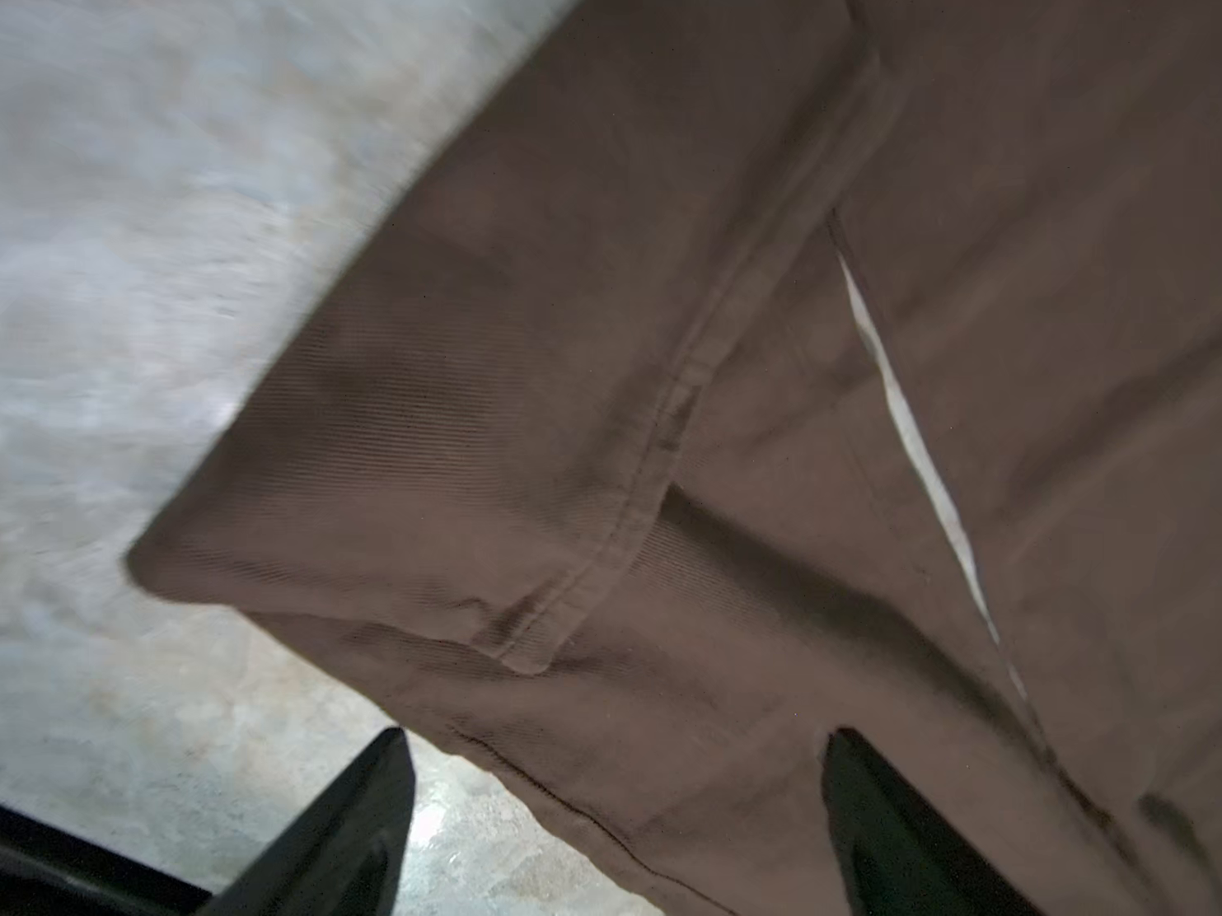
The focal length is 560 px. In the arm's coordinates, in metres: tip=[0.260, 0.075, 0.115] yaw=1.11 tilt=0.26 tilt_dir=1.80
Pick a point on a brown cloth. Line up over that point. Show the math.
Brown cloth: at (560, 495)
Where the gripper would land: (555, 514)
Error right in the image ~ 0.001 m
Error up in the image ~ 0.006 m
Image right, in the arm's axes = (cos(yaw), sin(yaw)) = (cos(1.11), sin(1.11)) = (0.445, 0.896)
Image up, in the arm's axes = (-sin(yaw), cos(yaw)) = (-0.896, 0.445)
Move = error right * image right + error up * image up = 0.001 * (0.445, 0.896) + 0.006 * (-0.896, 0.445) = (-0.005, 0.004) m
Goal = tip + move = (0.260, 0.075) + (-0.005, 0.004) = (0.255, 0.079) m
Distance to move = sqrt((-0.005)**2 + 0.004**2) = 0.006 m
Lined up already (within 0.02 m)? 0.006 < 0.02, so yes
